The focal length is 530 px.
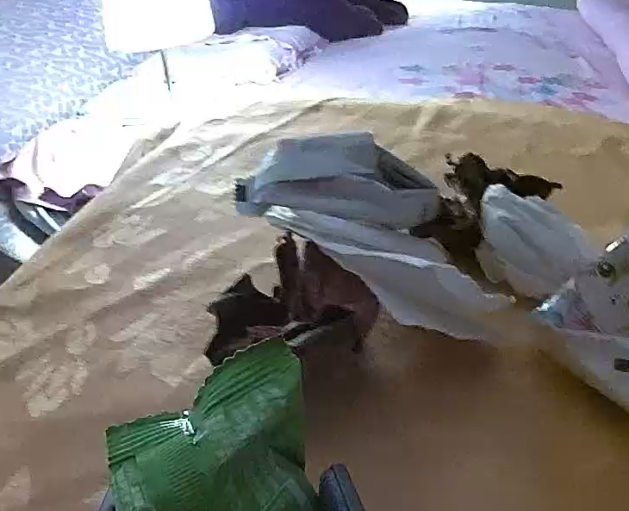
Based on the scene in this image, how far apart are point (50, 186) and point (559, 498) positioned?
86.9 cm

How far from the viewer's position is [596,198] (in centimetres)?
27.0

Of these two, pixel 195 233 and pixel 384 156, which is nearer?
pixel 384 156

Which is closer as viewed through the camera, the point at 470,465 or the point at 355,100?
the point at 470,465

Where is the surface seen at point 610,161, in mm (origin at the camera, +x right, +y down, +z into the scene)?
(196, -69, 309)

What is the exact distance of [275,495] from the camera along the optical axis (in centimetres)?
9.5

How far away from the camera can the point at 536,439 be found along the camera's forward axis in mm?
151

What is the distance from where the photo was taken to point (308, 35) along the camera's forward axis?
129.3 cm

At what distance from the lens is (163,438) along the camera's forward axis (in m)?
0.10

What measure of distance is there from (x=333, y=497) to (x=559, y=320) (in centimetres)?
10.8

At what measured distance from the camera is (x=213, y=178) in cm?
31.6

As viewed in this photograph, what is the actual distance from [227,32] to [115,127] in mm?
565

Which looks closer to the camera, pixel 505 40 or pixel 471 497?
pixel 471 497

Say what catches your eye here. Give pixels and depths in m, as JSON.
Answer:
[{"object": "crumpled bag", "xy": [408, 273], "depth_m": 0.161}, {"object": "green wrapper", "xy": [210, 467], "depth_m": 0.093}]

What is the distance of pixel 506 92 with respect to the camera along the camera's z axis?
0.88 meters

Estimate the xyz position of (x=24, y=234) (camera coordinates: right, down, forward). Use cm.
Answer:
(-48.2, -5.0, 80.3)

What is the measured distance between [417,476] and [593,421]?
6.5 cm

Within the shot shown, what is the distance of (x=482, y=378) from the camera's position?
17.3cm
